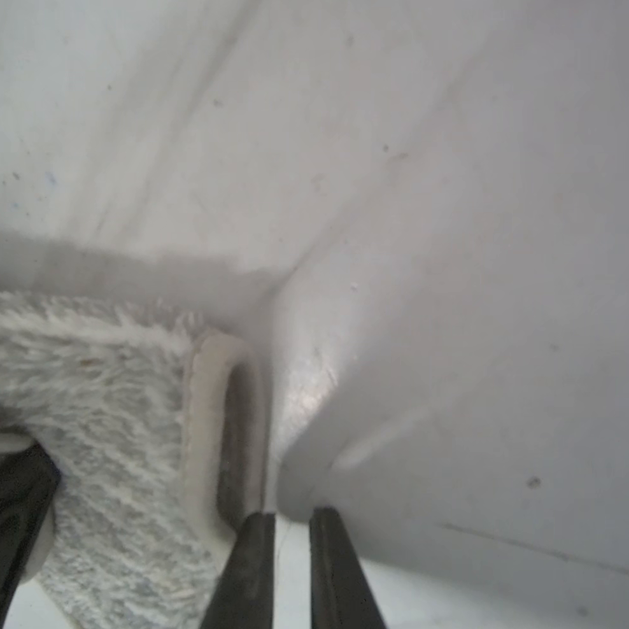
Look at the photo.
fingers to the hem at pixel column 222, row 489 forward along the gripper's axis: 0.2 in.
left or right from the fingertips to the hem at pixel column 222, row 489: Left.
